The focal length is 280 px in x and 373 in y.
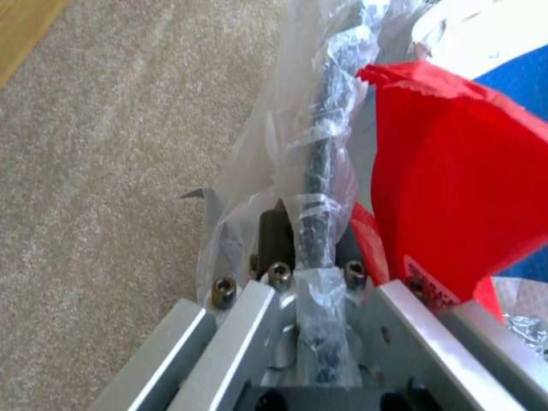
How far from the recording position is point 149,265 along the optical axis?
30.3cm

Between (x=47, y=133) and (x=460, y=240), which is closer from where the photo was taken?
(x=460, y=240)

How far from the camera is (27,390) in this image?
9.75 inches

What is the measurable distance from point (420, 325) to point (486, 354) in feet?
0.054

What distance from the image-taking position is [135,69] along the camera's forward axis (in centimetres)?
36.4

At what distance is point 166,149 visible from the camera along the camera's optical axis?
0.346 metres

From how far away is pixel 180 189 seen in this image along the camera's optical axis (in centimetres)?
33.6

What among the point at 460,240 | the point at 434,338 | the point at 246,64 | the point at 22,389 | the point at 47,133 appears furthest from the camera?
the point at 246,64

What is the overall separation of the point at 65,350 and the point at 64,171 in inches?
5.67

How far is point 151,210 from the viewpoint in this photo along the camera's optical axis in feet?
1.051

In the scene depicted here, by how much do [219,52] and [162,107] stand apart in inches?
4.36

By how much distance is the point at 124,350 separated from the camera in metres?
0.276

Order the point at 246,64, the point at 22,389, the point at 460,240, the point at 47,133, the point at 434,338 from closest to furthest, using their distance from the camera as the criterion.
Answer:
the point at 434,338
the point at 460,240
the point at 22,389
the point at 47,133
the point at 246,64

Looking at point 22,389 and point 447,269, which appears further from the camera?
point 22,389

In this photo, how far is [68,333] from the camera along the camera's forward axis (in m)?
0.267

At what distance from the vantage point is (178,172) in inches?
13.46

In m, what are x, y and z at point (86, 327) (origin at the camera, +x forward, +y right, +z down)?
(0.272, -0.184, 0.090)

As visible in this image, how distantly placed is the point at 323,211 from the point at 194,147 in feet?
0.934

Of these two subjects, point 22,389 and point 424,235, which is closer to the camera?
point 424,235

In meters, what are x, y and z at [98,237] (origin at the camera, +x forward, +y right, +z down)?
(0.298, -0.188, 0.024)

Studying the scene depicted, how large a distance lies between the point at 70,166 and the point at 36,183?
0.110 ft

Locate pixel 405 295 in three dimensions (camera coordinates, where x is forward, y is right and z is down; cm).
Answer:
(8.5, 4.1, 2.0)
